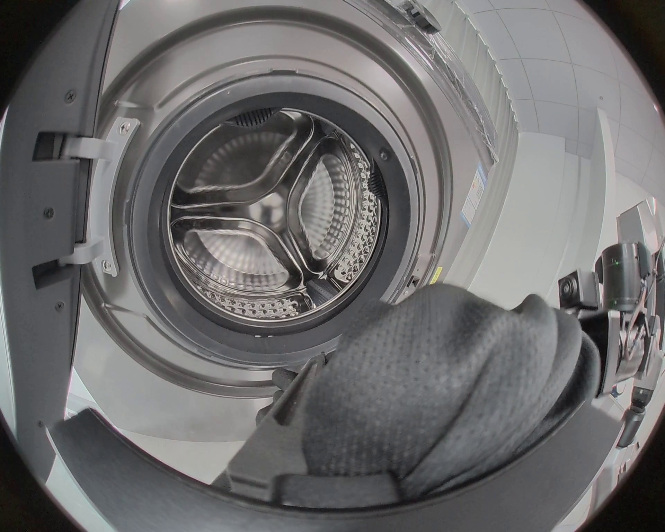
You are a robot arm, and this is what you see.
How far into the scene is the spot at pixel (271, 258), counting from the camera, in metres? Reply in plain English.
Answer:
That's 0.456m.
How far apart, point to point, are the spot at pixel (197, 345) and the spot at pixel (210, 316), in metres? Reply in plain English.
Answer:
Looks like 0.053m.
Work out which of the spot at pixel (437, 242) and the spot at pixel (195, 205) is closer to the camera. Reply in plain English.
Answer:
That's the spot at pixel (437, 242).
